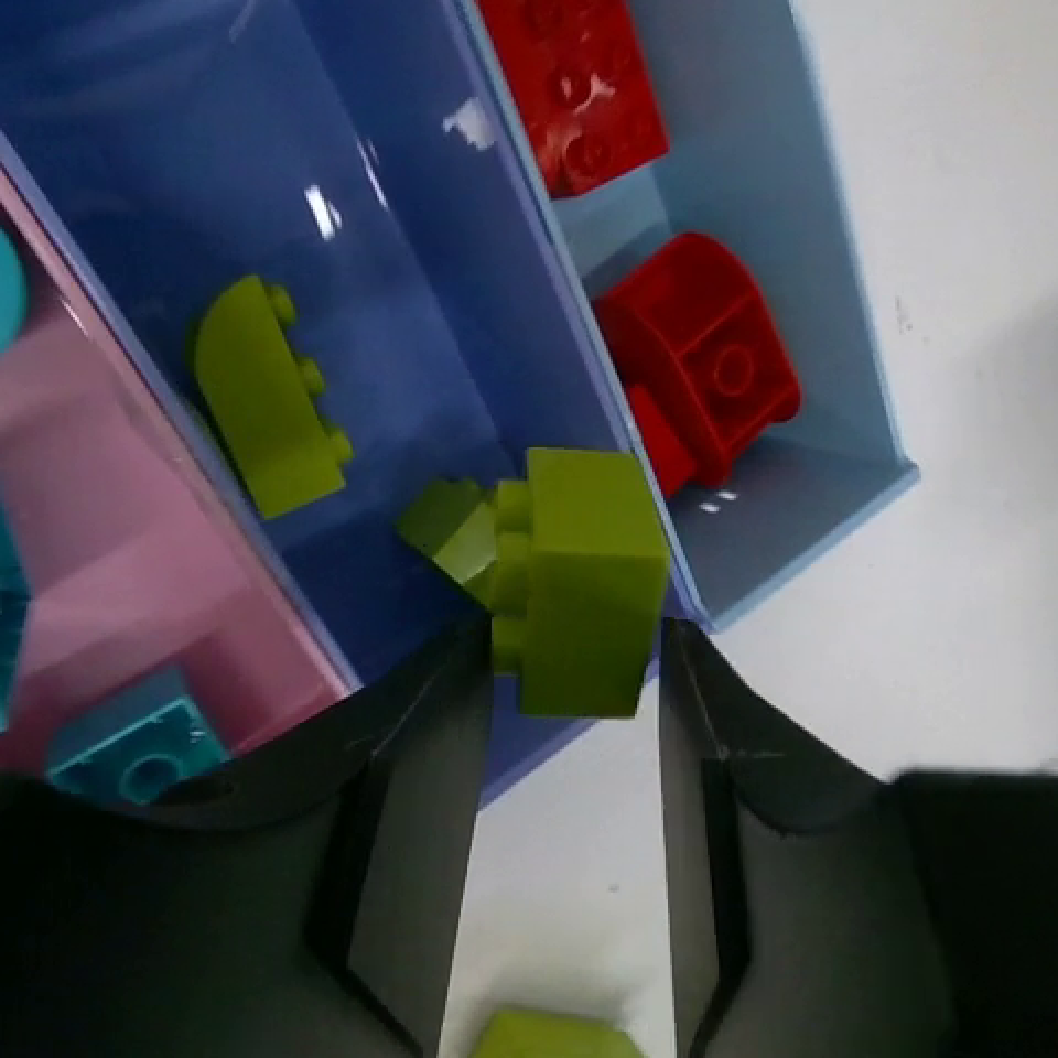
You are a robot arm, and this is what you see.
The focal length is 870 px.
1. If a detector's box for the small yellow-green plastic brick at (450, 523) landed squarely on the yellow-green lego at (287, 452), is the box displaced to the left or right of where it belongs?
Left.
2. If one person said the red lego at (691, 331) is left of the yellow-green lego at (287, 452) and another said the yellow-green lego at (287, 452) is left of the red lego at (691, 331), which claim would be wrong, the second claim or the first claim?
The first claim.
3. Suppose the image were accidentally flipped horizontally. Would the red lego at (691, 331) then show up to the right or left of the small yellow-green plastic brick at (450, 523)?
Left.
